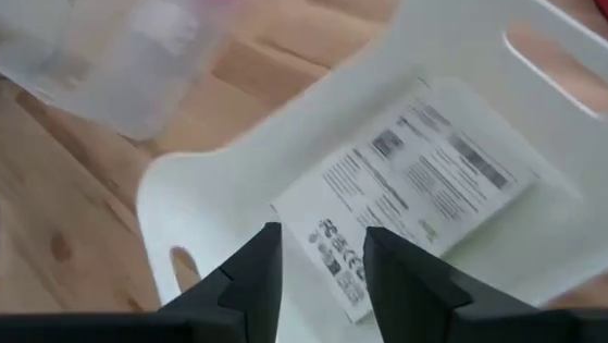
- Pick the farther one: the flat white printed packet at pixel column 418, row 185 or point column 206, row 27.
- Point column 206, row 27.
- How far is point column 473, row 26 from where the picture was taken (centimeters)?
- 17.6 centimeters.
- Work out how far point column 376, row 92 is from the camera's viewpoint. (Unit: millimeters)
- 207 millimeters.
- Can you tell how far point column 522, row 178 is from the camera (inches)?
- 6.9 inches.
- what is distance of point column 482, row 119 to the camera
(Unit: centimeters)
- 19.2 centimeters.
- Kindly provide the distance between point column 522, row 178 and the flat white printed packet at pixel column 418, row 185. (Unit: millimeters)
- 49 millimeters.
